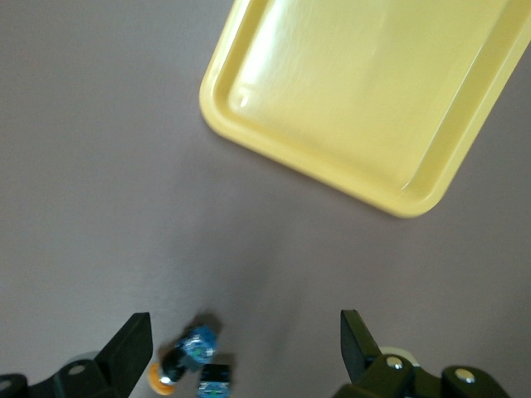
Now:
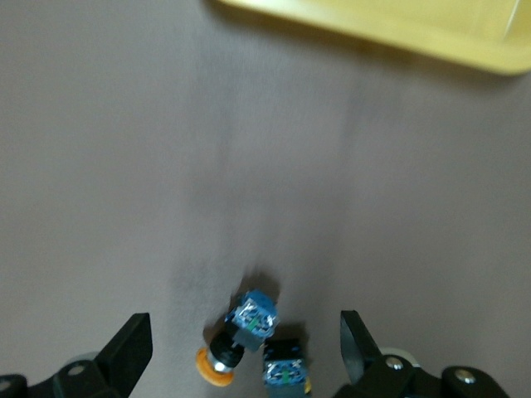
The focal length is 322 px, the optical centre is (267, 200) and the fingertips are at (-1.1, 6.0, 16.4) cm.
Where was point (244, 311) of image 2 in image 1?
[191, 343]
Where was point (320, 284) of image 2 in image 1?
[253, 329]
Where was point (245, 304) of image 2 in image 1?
[193, 337]
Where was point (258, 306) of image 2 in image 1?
[203, 340]
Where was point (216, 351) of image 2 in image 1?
[165, 368]
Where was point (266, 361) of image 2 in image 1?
[202, 381]
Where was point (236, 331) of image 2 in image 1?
[183, 356]
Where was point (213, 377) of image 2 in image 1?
[159, 387]
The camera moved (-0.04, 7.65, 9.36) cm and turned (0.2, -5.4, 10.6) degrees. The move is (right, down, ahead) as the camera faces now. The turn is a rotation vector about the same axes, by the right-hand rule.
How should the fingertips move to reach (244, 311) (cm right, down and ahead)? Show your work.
Same point in image 1: (191, 343)
Lens distortion: small
Without the rotation = (191, 343) rotated by (-0.2, 5.4, -10.6) degrees = (249, 351)
Disparity in y = 351 - 311 = 40 px
Pixels from centre = 351 - 200 = 151 px
Depth = (focal length · move down - pixels from centre · move ahead) / disparity = (322 · 7.65 - 151 · 9.36) / 40 = (2463.3 - 1413.36) / 40 = 1049.94 / 40 = 26.2 cm
Right of the camera = (x - centre x) · depth / focal length = (244 - 267) · 26.2 / 322 = -1.9 cm
Down from the camera = (y - centre y) · depth / focal length = (311 - 200) · 26.2 / 322 = 9.0 cm
From the fingertips = (right, down, depth) - fingertips = (-1.9, 9.0, 26.2) - (-1.1, 6.0, 16.4) = (-0.8, 3.0, 9.8) cm
Between the fingers? no
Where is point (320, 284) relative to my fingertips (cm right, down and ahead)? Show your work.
Same point in image 1: (253, 329)
Lens distortion: small
Without the rotation = (253, 329) rotated by (-0.2, 5.4, -10.6) degrees = (307, 328)
Disparity in y = 328 - 284 = 44 px
Pixels from centre = 328 - 200 = 128 px
Depth = (focal length · move down - pixels from centre · move ahead) / disparity = (322 · 7.65 - 128 · 9.36) / 44 = (2463.3 - 1198.08) / 44 = 1265.22 / 44 = 28.8 cm
Right of the camera = (x - centre x) · depth / focal length = (320 - 267) · 28.8 / 322 = 4.7 cm
Down from the camera = (y - centre y) · depth / focal length = (284 - 200) · 28.8 / 322 = 7.5 cm
From the fingertips = (right, down, depth) - fingertips = (4.7, 7.5, 28.8) - (-1.1, 6.0, 16.4) = (5.8, 1.5, 12.4) cm
Between the fingers? no
